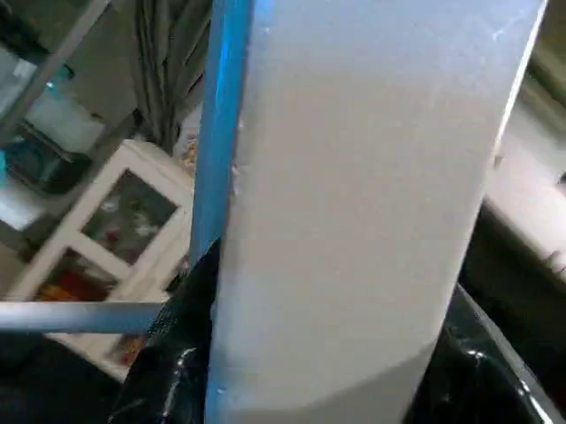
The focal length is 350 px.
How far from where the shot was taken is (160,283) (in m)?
1.30

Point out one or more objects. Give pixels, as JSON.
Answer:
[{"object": "white tabletop", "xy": [354, 176]}]

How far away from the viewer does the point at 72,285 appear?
4.216ft

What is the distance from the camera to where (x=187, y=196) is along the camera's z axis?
1.24 m
